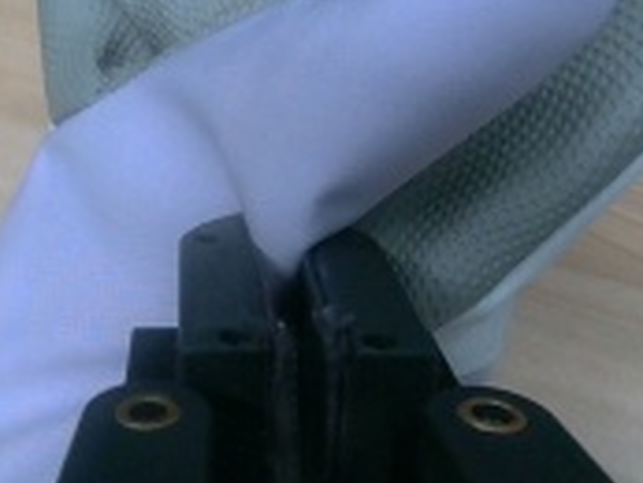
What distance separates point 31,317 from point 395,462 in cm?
5.8

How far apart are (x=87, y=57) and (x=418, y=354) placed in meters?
0.080

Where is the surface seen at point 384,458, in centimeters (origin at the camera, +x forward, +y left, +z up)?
(7.8, -0.6, -2.1)

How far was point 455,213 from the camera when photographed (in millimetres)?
109

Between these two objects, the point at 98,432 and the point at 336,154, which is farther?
the point at 336,154

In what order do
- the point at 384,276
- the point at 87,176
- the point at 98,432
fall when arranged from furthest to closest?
the point at 87,176
the point at 384,276
the point at 98,432

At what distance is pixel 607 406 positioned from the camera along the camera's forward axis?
202mm

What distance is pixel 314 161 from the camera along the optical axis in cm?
9.5

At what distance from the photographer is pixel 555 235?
0.111 m

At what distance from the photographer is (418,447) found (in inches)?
2.98

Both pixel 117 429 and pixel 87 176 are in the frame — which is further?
pixel 87 176

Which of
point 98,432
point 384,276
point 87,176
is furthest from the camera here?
point 87,176

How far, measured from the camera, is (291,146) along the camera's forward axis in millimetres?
96

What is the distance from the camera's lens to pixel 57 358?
0.344ft

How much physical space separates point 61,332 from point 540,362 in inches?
5.30

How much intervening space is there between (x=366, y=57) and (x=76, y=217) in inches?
1.93

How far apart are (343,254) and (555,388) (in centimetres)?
12.4

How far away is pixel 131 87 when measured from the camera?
11.7 centimetres

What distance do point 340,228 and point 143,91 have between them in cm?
3.6

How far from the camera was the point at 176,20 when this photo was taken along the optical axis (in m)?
0.128

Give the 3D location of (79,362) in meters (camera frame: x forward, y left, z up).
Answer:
(0.103, 0.032, -0.016)

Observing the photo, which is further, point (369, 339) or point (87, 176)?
point (87, 176)

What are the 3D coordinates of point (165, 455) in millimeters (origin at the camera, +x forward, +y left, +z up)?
(63, 12, -17)
